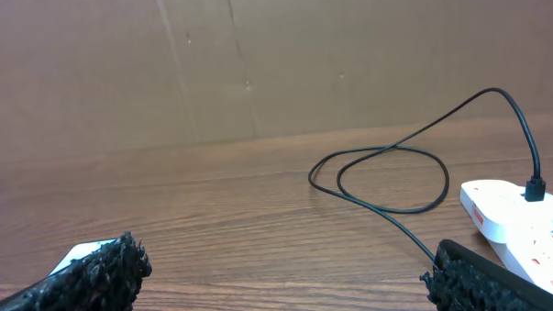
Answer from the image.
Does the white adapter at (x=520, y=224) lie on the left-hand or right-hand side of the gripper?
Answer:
right
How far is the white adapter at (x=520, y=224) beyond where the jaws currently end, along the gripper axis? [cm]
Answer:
14.2 centimeters
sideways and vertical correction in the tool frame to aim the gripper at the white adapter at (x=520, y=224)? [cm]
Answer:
20.7 centimeters right; 10.5 centimeters down
